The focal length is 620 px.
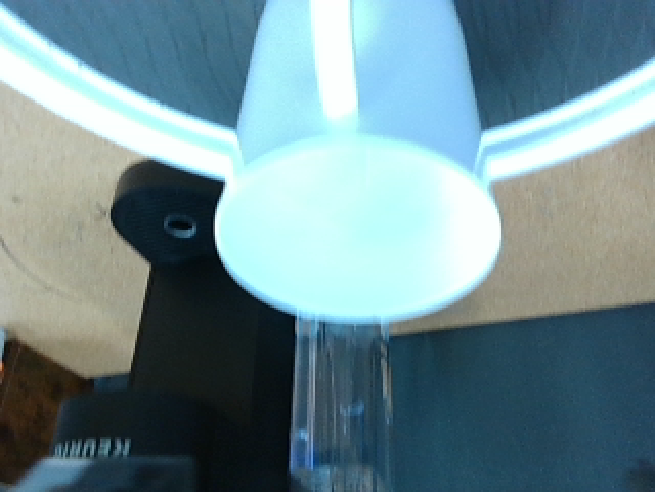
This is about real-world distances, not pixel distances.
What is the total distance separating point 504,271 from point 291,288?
526 mm

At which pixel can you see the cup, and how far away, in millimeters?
(357, 185), 146 millimeters

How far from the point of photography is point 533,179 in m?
0.54

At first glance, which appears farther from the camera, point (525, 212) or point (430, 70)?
point (525, 212)

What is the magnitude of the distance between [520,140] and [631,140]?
0.31 metres

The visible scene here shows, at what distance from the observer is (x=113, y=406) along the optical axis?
40.7 centimetres

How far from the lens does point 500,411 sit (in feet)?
2.35

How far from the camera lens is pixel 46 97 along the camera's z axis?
8.55 inches

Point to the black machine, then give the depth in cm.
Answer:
(205, 370), 53.1 cm

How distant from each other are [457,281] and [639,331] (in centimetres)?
62.7

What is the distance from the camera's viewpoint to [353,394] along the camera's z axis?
0.56 meters

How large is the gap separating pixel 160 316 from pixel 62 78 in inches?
15.16

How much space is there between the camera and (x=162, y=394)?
1.370ft

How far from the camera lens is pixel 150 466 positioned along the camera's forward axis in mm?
392

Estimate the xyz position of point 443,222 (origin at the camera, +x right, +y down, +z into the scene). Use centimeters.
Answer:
(2.6, -0.6, 15.7)

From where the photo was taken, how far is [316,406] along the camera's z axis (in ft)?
1.85

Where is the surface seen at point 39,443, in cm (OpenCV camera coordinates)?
(-39.2, 26.1, 82.9)

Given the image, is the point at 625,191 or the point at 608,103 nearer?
the point at 608,103

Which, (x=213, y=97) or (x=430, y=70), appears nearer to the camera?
(x=430, y=70)
